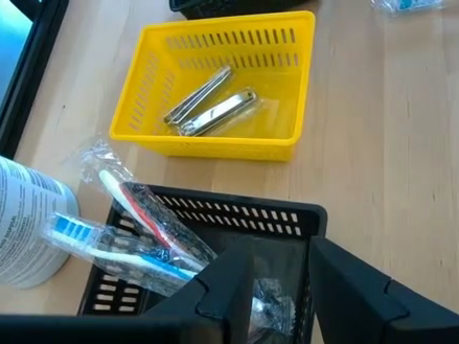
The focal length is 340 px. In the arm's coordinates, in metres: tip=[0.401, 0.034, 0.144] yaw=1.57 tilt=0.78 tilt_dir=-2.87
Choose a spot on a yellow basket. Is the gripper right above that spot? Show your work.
Yellow basket: pixel (260, 43)
Spot straight below the gripper: (316, 295)
Offset right in the image ≈ -0.027 m
Offset up in the image ≈ 0.202 m
Image right, in the arm's axes = (cos(yaw), sin(yaw)) = (cos(1.57), sin(1.57)) = (0.001, 1.000)
Image up, in the arm's axes = (-sin(yaw), cos(yaw)) = (-1.000, 0.001)
Move = offset right · image right + offset up · image up = -0.027 · (0.001, 1.000) + 0.202 · (-1.000, 0.001) = (-0.202, -0.027) m
Goal = tip + move = (0.401, 0.034) + (-0.202, -0.027) = (0.199, 0.007) m
Length of the move = √((-0.202)² + (-0.027)²) = 0.204 m
Lined up (within 0.02 m)? 0.204 ≥ 0.02, so no
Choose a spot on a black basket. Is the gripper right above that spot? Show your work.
Black basket: pixel (226, 218)
Spot straight below the gripper: (316, 295)
Offset right in the image ≈ -0.060 m
Offset up in the image ≈ 0.055 m
Image right, in the arm's axes = (cos(yaw), sin(yaw)) = (cos(1.57), sin(1.57)) = (0.001, 1.000)
Image up, in the arm's axes = (-sin(yaw), cos(yaw)) = (-1.000, 0.001)
Move = offset right · image right + offset up · image up = -0.060 · (0.001, 1.000) + 0.055 · (-1.000, 0.001) = (-0.055, -0.060) m
Goal = tip + move = (0.401, 0.034) + (-0.055, -0.060) = (0.346, -0.026) m
Length of the move = √((-0.055)² + (-0.060)²) = 0.081 m
Lined up (within 0.02 m)? 0.081 ≥ 0.02, so no
